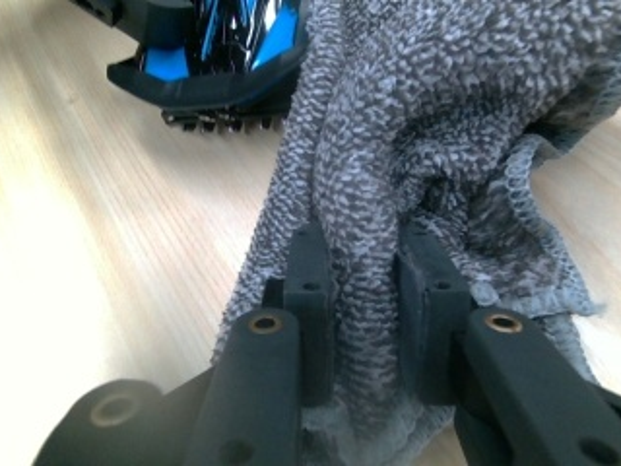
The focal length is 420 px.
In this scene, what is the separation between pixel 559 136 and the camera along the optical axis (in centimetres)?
9.3

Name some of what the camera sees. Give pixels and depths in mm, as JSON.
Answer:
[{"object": "soft cloth", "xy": [453, 125], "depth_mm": 85}]

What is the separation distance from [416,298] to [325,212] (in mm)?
26

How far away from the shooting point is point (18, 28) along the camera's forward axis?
0.732ft

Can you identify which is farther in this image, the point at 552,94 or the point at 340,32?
the point at 340,32

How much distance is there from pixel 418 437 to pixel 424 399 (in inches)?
0.84

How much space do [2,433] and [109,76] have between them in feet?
0.383

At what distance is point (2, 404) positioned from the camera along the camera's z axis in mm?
137

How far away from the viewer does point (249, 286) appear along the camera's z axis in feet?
0.312

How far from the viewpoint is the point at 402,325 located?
0.252 feet

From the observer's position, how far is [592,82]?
0.257 ft

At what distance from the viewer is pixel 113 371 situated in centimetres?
13.3

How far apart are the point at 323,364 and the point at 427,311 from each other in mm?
19

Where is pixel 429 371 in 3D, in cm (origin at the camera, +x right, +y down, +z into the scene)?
(2.0, 2.3, 6.8)

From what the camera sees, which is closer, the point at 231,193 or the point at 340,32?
the point at 340,32

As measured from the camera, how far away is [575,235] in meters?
0.117

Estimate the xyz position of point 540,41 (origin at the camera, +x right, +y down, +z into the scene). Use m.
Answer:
(0.042, -0.035, 0.075)

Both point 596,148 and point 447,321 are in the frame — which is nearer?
point 447,321
